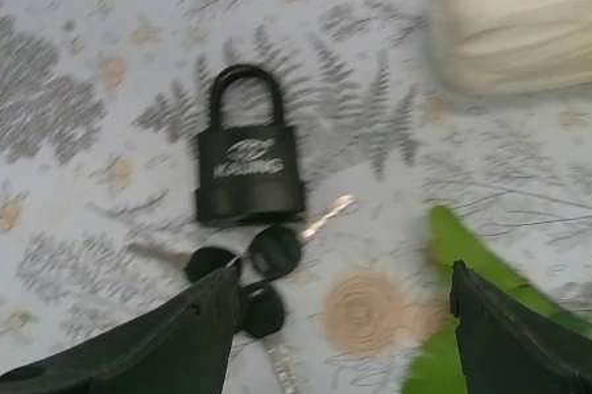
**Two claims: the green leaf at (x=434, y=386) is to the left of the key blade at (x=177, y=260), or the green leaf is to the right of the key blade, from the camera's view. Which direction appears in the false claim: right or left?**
Left.

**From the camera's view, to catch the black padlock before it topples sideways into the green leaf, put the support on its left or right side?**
Right.

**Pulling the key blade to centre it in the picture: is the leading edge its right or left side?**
Right.

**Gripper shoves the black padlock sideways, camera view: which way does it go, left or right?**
Left.

